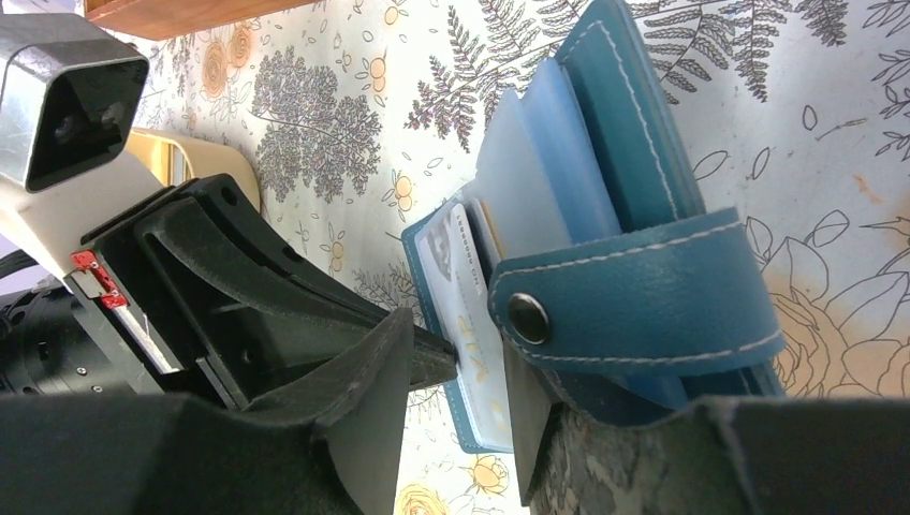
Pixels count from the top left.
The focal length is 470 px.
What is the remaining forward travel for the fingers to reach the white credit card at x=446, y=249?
Around 32 mm forward.
